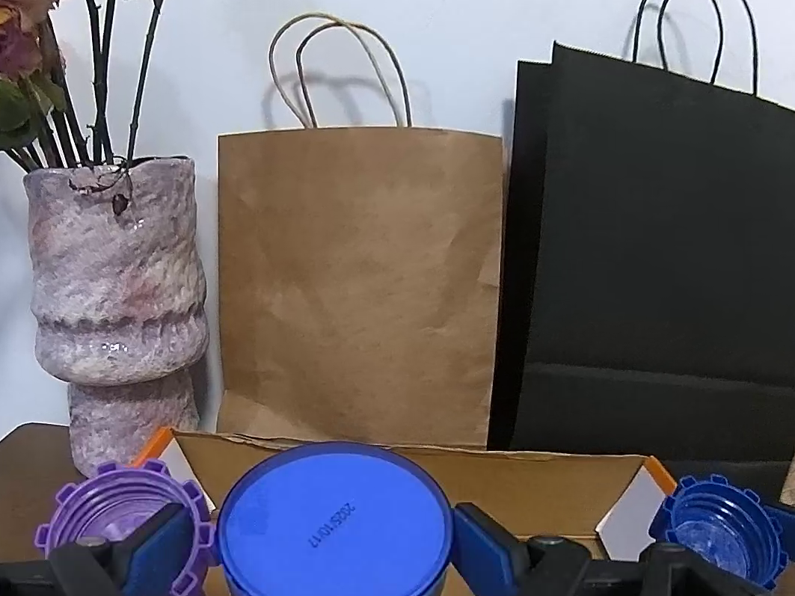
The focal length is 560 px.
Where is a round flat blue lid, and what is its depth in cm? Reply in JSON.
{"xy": [335, 540], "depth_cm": 13.8}
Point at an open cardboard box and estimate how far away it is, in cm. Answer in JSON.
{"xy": [550, 469], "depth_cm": 33.5}
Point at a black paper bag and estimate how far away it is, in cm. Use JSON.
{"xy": [677, 282], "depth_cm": 29.9}
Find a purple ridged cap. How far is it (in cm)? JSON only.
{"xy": [97, 509], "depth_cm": 15.0}
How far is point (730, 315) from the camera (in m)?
0.298
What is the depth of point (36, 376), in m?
0.509
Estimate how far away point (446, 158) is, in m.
0.339
